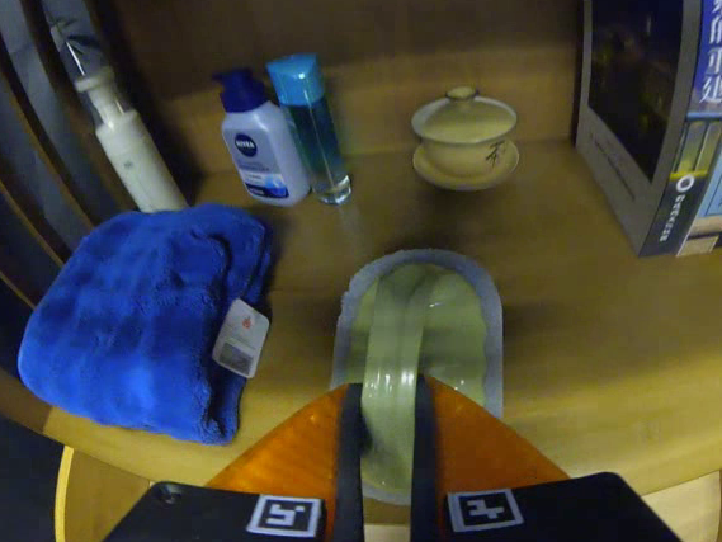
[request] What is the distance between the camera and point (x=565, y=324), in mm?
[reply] approx. 229 mm
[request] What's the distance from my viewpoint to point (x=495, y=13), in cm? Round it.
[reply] approx. 27 cm
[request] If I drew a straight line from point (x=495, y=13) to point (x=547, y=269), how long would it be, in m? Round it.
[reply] approx. 0.25 m
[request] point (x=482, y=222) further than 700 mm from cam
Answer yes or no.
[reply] no
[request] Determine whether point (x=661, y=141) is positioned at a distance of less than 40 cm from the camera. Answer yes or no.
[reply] yes
